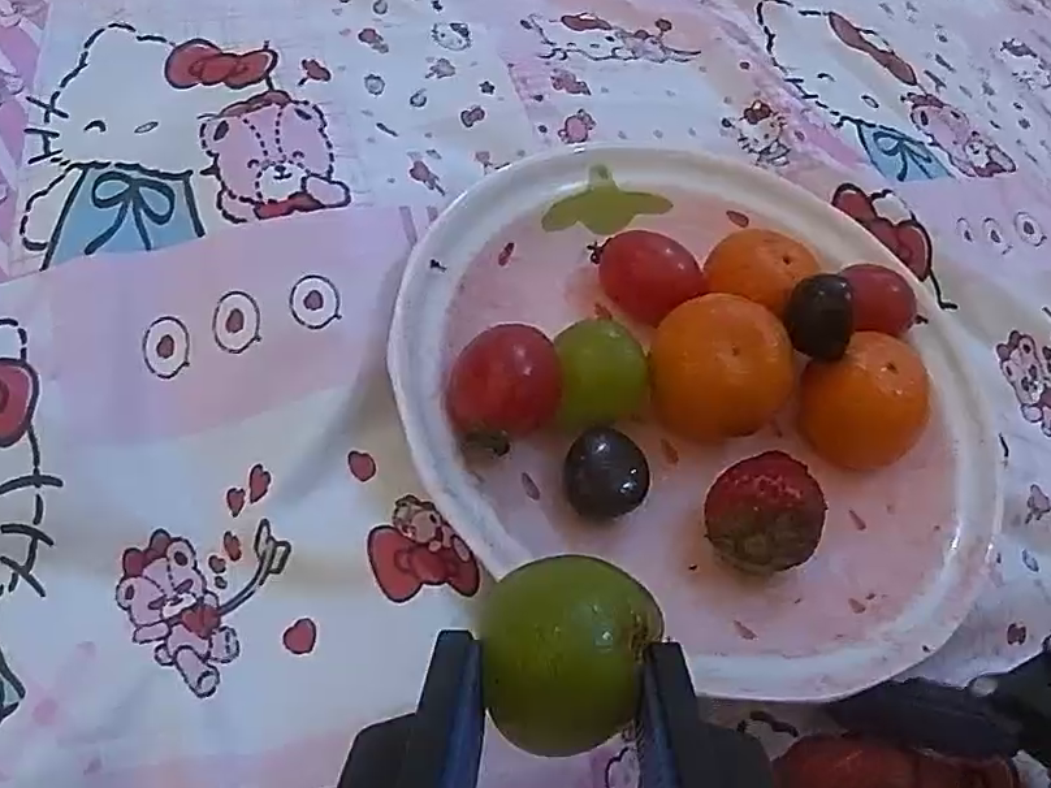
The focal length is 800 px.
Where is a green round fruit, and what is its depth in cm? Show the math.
Pixel: (567, 652)
Edge pixels: (559, 557), (585, 752)
Size in pixels = √((585 − 559)² + (752 − 557)²) = 197 px
Physical size ≈ 3.1 cm
Distance = focal length × physical size / size in pixels = 800 × 3.1 / 197 = 12.6 cm
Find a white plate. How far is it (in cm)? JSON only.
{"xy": [946, 592], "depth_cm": 21.2}
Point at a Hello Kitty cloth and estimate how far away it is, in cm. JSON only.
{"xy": [30, 408], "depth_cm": 18.0}
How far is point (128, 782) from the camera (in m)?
0.147
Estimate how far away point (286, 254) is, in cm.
22.3
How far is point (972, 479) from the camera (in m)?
0.239
